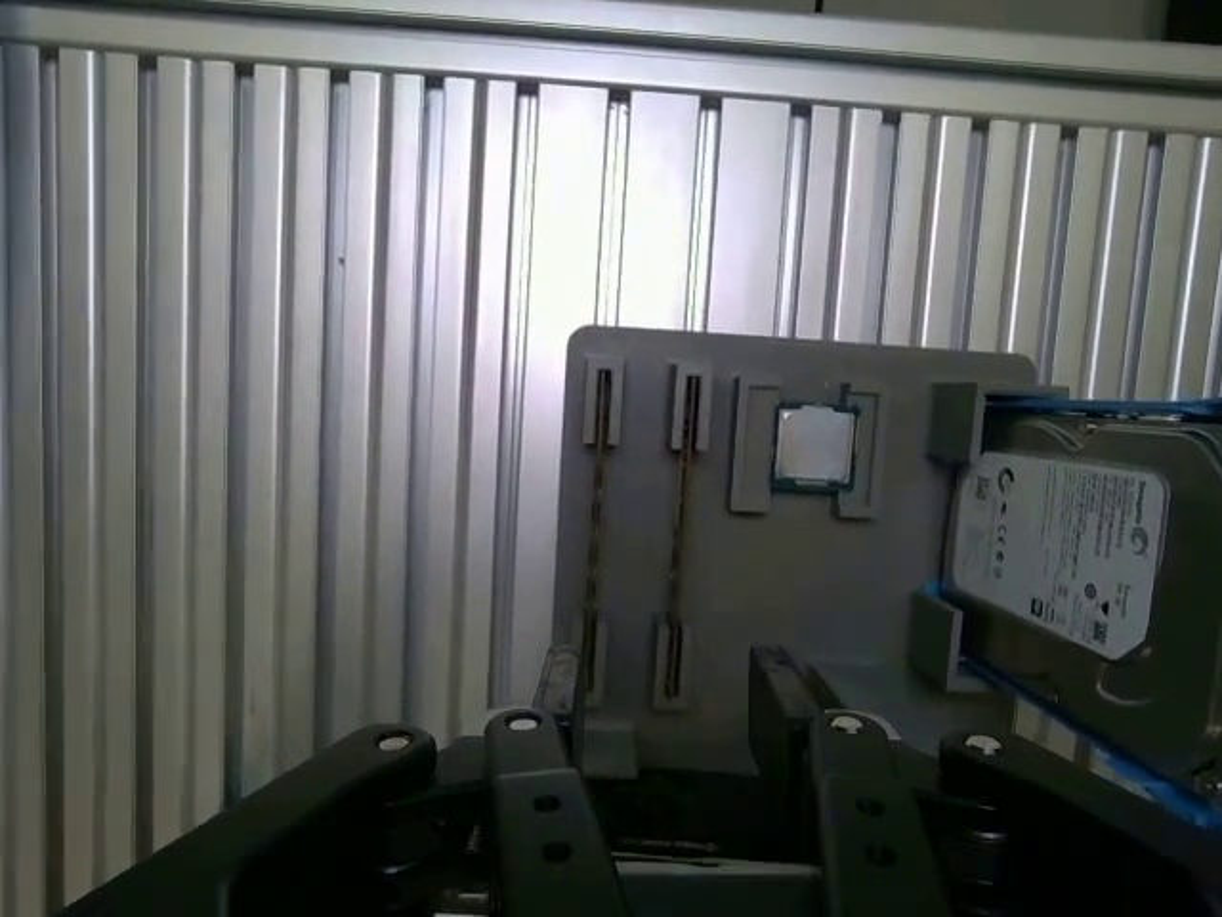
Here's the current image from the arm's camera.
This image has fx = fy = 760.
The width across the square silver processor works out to 3.2 centimeters.
